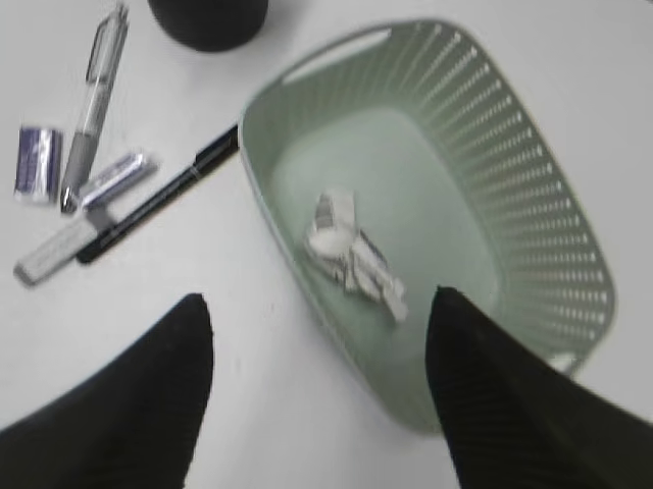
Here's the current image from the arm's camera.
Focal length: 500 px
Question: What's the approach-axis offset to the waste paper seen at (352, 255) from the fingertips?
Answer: 181 millimetres

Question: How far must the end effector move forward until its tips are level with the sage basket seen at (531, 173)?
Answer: 176 millimetres

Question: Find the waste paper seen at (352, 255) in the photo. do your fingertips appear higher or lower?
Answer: lower

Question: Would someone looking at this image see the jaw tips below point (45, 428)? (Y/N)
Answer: N

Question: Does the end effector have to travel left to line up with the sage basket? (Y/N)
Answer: N

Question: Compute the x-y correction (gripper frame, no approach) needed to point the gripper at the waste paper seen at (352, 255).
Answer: right: 22 millimetres, down: 75 millimetres

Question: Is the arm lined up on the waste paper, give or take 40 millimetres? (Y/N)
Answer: N

